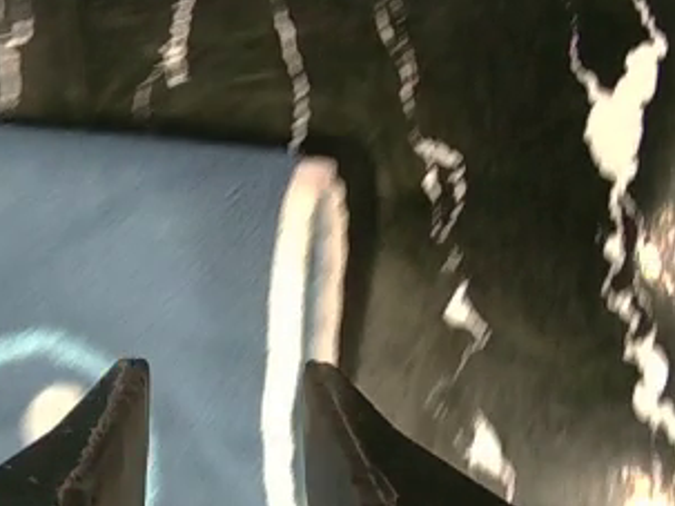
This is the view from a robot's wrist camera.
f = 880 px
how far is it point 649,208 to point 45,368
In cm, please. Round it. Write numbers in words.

fifteen centimetres

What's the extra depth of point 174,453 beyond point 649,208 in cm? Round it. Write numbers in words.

three centimetres

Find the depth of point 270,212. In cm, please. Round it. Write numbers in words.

twenty centimetres

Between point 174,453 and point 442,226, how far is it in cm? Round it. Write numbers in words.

nine centimetres

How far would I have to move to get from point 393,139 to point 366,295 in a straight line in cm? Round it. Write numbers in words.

four centimetres

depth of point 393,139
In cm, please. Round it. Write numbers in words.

twenty centimetres

